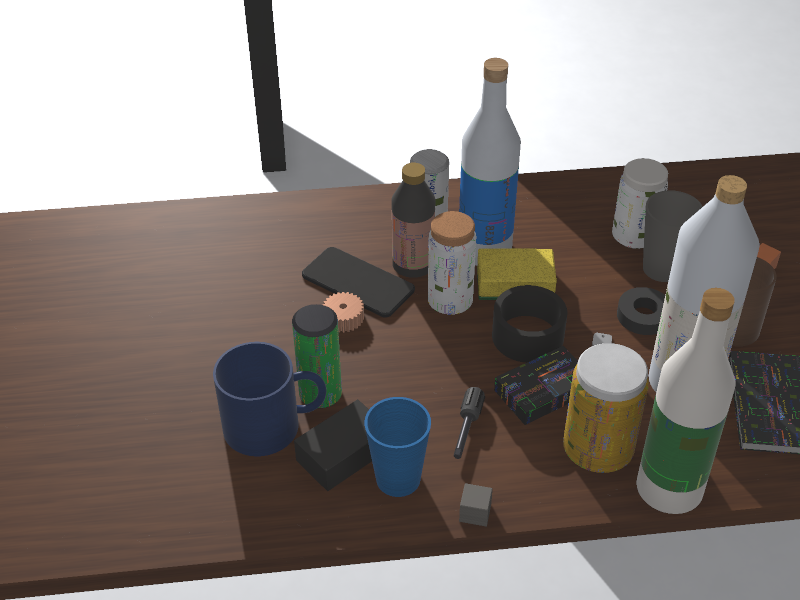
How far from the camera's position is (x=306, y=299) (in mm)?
1559

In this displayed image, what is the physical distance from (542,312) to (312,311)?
33.5 cm

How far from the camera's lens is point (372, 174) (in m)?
2.799

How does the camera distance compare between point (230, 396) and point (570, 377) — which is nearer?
point (230, 396)

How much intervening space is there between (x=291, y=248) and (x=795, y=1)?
2.311 m

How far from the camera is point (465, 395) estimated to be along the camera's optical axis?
1.414 metres

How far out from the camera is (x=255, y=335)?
4.959 ft

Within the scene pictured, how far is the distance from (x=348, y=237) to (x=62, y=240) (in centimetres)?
40.6

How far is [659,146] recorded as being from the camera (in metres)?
2.874

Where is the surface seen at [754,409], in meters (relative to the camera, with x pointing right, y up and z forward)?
(0.427, -0.132, 1.399)

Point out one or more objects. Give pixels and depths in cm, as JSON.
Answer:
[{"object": "mug", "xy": [265, 414], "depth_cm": 132.0}, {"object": "box", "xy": [335, 446], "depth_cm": 133.0}]

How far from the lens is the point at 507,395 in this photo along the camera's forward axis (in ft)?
4.633

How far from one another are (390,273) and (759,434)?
52.4 cm

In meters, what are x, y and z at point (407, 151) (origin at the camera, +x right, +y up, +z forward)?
(0.018, 0.366, 2.864)

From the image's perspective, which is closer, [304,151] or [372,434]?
[372,434]

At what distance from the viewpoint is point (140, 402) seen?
1430mm

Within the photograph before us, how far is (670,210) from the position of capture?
1567mm

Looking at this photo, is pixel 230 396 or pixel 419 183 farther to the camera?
pixel 419 183
